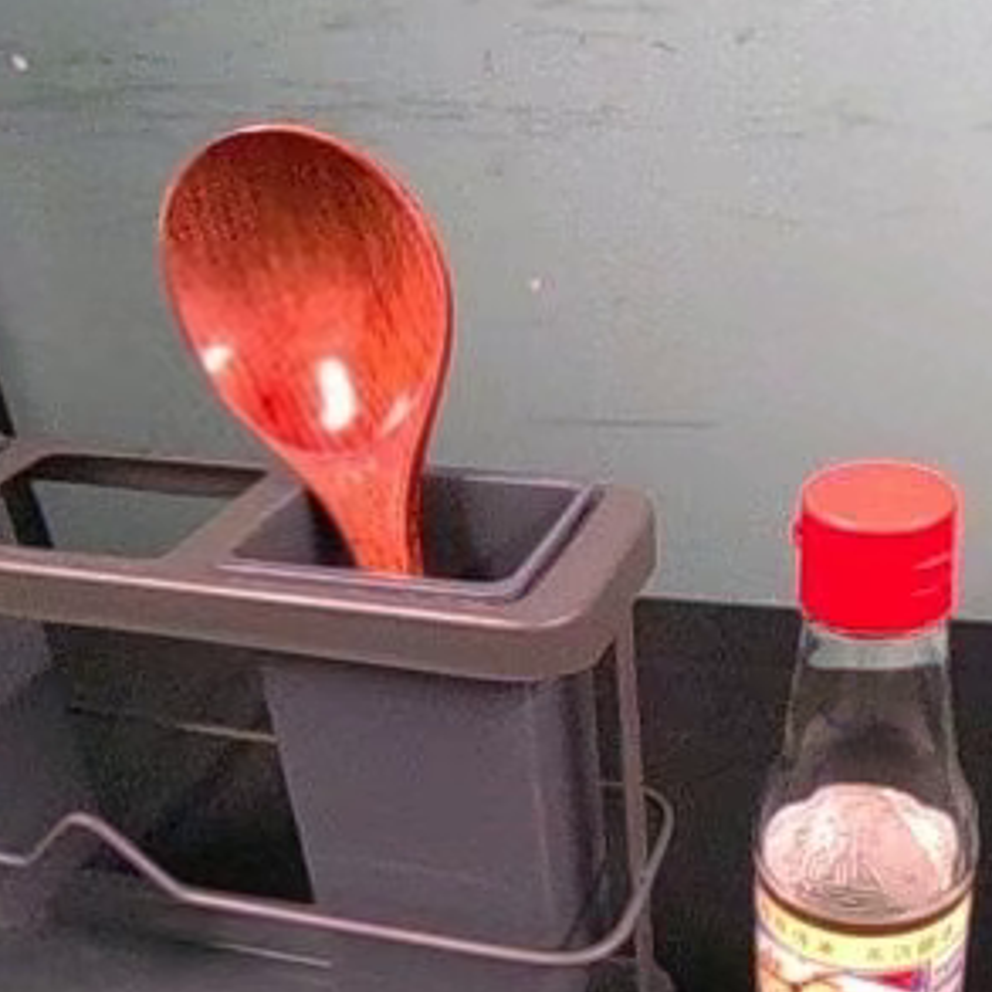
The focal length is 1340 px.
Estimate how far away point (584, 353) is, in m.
0.85
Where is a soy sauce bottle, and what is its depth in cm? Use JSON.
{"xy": [871, 912], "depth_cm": 27.5}
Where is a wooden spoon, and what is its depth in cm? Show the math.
Pixel: (306, 299)
Edges: (197, 153), (432, 442)
Apparent span = √((432 - 197)² + (442 - 153)²) = 372 px
Physical span ≈ 7.3 cm
Depth = focal length × physical span / apparent span = 1340 × 7.3 / 372 = 26.3 cm
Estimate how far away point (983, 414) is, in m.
0.81
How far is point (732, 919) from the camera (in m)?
0.41
